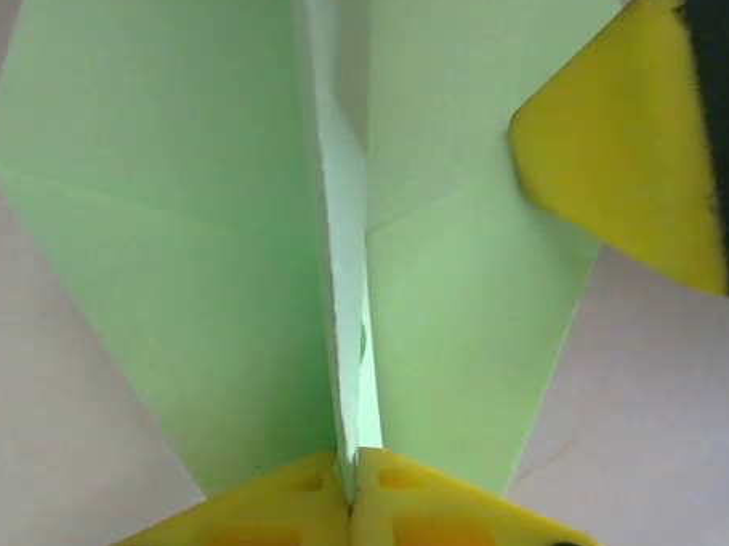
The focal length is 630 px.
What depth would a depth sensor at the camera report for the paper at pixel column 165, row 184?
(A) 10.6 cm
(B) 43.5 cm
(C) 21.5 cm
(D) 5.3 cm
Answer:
(A) 10.6 cm
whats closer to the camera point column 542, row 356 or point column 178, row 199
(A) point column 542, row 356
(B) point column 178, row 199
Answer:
(B) point column 178, row 199
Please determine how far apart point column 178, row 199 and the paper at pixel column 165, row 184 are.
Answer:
0.3 cm
